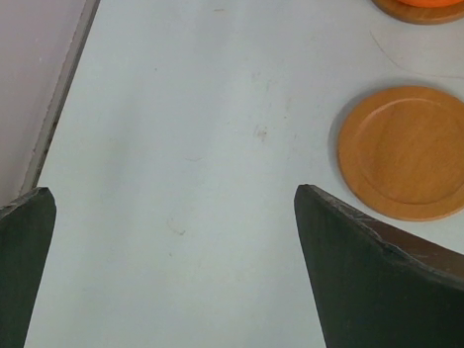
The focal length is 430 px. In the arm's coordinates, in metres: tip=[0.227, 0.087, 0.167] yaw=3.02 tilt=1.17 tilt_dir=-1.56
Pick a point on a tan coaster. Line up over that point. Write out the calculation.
Tan coaster: pixel (414, 144)
Where the gripper would land: (245, 231)
Gap right in the picture ~ 0.113 m
Gap up in the picture ~ 0.051 m
Picture right, in the arm's axes = (cos(yaw), sin(yaw)) = (cos(3.02), sin(3.02)) = (-0.993, 0.121)
Picture up, in the arm's axes = (-sin(yaw), cos(yaw)) = (-0.121, -0.993)
Move = gap right * picture right + gap up * picture up = 0.113 * (-0.993, 0.121) + 0.051 * (-0.121, -0.993) = (-0.118, -0.037) m
New position = tip + move = (0.227, 0.087) + (-0.118, -0.037) = (0.109, 0.050) m
Distance to move = sqrt((-0.118)**2 + (-0.037)**2) = 0.124 m
Already lined up (within 0.02 m)? 0.124 >= 0.02, so no
